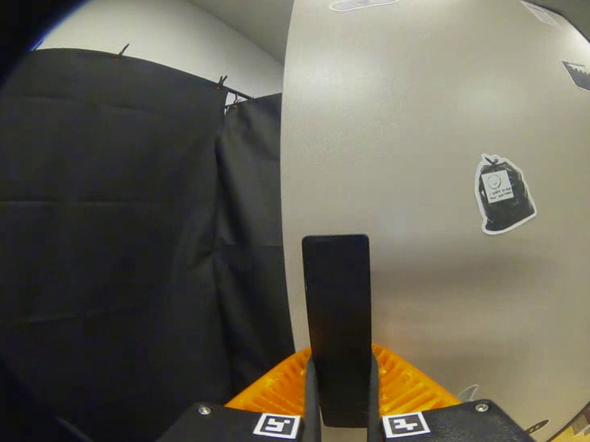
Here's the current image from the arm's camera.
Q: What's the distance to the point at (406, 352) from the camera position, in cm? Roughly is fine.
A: Around 13 centimeters
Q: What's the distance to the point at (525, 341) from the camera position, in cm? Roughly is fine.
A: Around 10 centimeters
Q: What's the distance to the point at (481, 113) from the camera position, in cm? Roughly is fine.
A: Around 13 centimeters
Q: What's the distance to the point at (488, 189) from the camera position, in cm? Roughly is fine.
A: Around 13 centimeters
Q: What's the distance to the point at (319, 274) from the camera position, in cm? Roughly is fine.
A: Around 11 centimeters
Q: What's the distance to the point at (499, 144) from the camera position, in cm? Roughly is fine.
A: Around 12 centimeters
